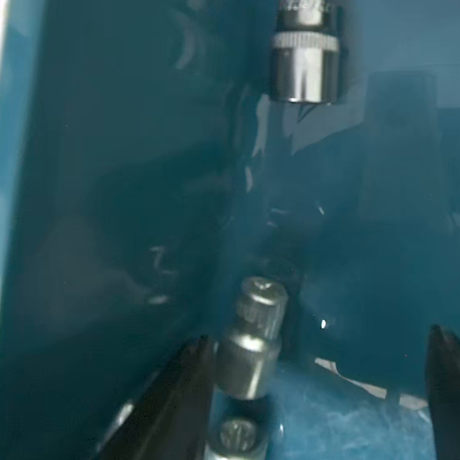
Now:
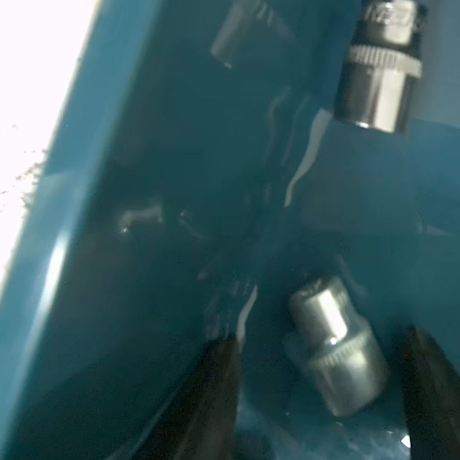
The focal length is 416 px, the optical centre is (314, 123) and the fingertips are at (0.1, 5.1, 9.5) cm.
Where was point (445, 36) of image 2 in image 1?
[362, 9]
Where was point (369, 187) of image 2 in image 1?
[320, 155]
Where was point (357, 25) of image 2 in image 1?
[277, 15]
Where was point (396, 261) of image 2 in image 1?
[364, 221]
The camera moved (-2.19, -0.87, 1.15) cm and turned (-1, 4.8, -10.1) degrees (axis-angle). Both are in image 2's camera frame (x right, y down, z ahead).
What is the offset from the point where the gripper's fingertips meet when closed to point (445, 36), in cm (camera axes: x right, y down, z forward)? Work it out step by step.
In image 1: (362, 9)
Lens distortion: small
Without the rotation = (362, 9) rotated by (1, -4.8, 10.1) degrees = (347, 9)
Parallax in x = 347 - 445 = -98 px
Pixels from centre = 347 - 314 = 33 px
Depth = (focal length × move right - pixels from centre × move ahead) / parallax = (416 × (-2.19) - 33 × 1.15) / (-98) = (-911.04 - 37.95) / (-98) = -948.99 / (-98) = 9.7 cm
Right of the camera = (x - centre x) × depth / focal length = (445 - 314) × 9.7 / 416 = 3.1 cm
Down from the camera = (y - centre y) × depth / focal length = (36 - 123) × 9.7 / 416 = -2.0 cm
From the fingertips = (right, down, depth) - fingertips = (3.1, -2.0, 9.7) - (0.1, 5.1, 9.5) = (3.0, -7.1, 0.2) cm
Is that point where the fingertips would close? no
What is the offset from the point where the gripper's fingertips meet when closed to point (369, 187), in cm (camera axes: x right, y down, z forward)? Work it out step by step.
In image 1: (320, 155)
Lens distortion: small
Without the rotation = (320, 155) rotated by (1, -4.8, 10.1) degrees = (280, 145)
Parallax in x = 280 - 369 = -89 px
Pixels from centre = 280 - 314 = -34 px
Depth = (focal length × move right - pixels from centre × move ahead) / parallax = (416 × (-2.19) - (-34) × 1.15) / (-89) = (-911.04 - (-39.1)) / (-89) = -871.94 / (-89) = 9.8 cm
Right of the camera = (x - centre x) × depth / focal length = (369 - 314) × 9.8 / 416 = 1.3 cm
Down from the camera = (y - centre y) × depth / focal length = (187 - 123) × 9.8 / 416 = 1.5 cm
From the fingertips = (right, down, depth) - fingertips = (1.3, 1.5, 9.8) - (0.1, 5.1, 9.5) = (1.2, -3.6, 0.3) cm
Is that point where the fingertips would close? no
